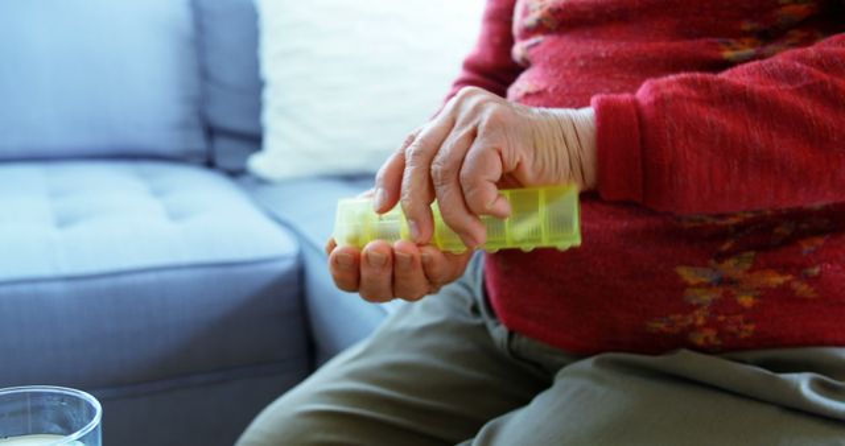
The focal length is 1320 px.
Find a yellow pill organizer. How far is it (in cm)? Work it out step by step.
Location: (507, 232)
Endpoints: (336, 227), (578, 219)
Apparent span = √((578 − 336)² + (227 − 219)²) = 242 px
Real span ≈ 15.0 cm
Distance = focal length × real span / apparent span = 1320 × 15.0 / 242 = 81.8 cm
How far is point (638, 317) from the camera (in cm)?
91.2
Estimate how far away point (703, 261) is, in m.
0.88
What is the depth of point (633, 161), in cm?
80.7
